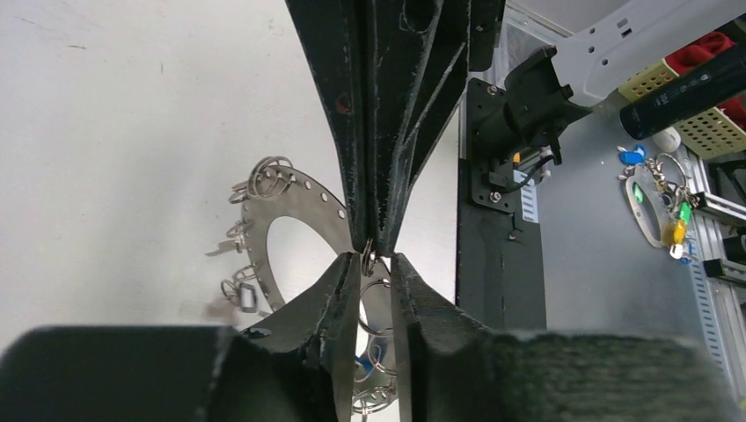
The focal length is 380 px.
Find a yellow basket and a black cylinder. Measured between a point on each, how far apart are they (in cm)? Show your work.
Yellow basket: pixel (713, 136), depth ≈ 70.5 cm
Black cylinder: pixel (713, 83), depth ≈ 56.5 cm
Difference across the image ≈ 13.5 cm
Depth difference = 70.5 - 56.5 = 14.0 cm
Distance = √(difference across the image² + depth difference²) = √(13.5² + 14.0²) = 19.4 cm
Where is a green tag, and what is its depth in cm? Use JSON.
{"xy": [684, 213], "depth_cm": 65.7}
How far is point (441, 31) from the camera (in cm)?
11.6
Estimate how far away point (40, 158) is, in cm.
30.8
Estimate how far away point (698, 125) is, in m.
0.689
